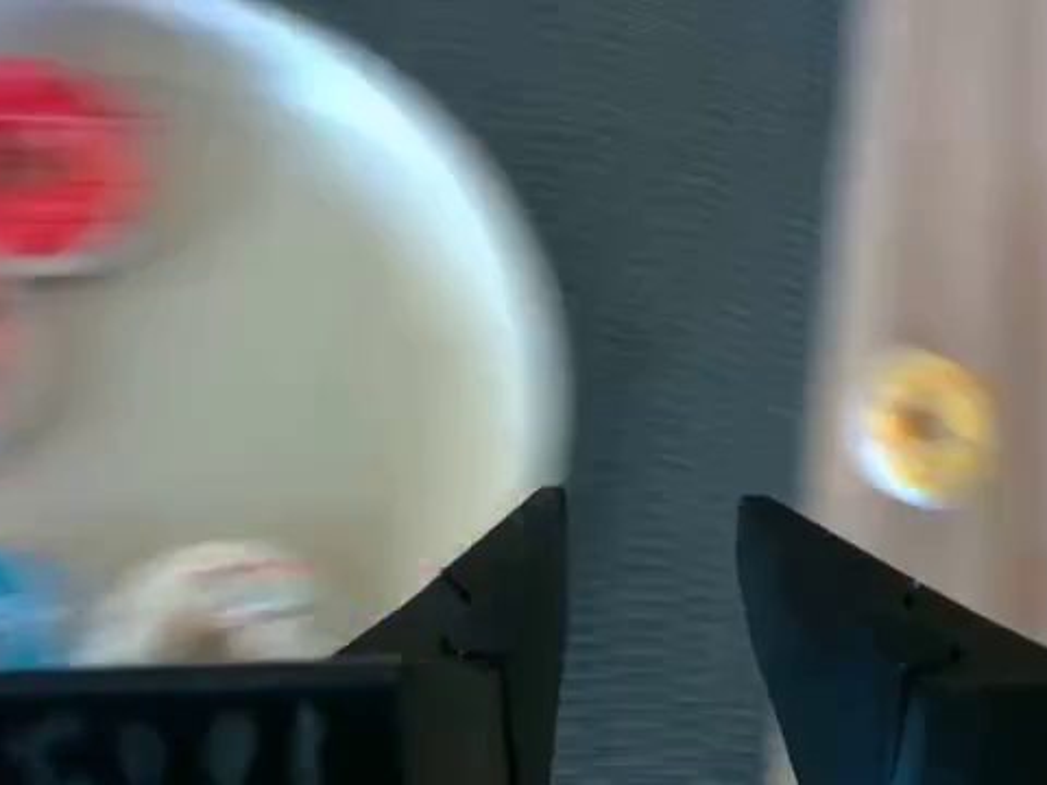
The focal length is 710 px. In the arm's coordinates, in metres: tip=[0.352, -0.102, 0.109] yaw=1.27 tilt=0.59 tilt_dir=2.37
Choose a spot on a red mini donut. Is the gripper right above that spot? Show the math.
Red mini donut: at (29, 162)
Going straight down, the gripper lands at: (530, 523)
Offset right in the picture ≈ -0.131 m
Offset up in the picture ≈ 0.089 m
Picture right, in the arm's axes = (cos(yaw), sin(yaw)) = (cos(1.27), sin(1.27)) = (0.296, 0.955)
Picture up, in the arm's axes = (-sin(yaw), cos(yaw)) = (-0.955, 0.296)
Move = offset right × picture right + offset up × picture up = -0.131 × (0.296, 0.955) + 0.089 × (-0.955, 0.296) = (-0.124, -0.099) m
Target = tip + move = (0.352, -0.102) + (-0.124, -0.099) = (0.228, -0.201) m
Distance to move = √((-0.124)² + (-0.099)²) = 0.159 m
Lined up (within 0.02 m)? 0.159 ≥ 0.02, so no
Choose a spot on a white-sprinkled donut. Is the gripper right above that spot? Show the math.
White-sprinkled donut: at (212, 602)
Going straight down, the gripper lands at: (530, 523)
Offset right in the picture ≈ -0.083 m
Offset up in the picture ≈ -0.019 m
Picture right, in the arm's axes = (cos(yaw), sin(yaw)) = (cos(1.27), sin(1.27)) = (0.296, 0.955)
Picture up, in the arm's axes = (-sin(yaw), cos(yaw)) = (-0.955, 0.296)
Move = offset right × picture right + offset up × picture up = -0.083 × (0.296, 0.955) + (-0.019) × (-0.955, 0.296) = (-0.006, -0.085) m
Target = tip + move = (0.352, -0.102) + (-0.006, -0.085) = (0.346, -0.187) m
Distance to move = √((-0.006)² + (-0.085)²) = 0.085 m
Lined up (within 0.02 m)? 0.085 ≥ 0.02, so no
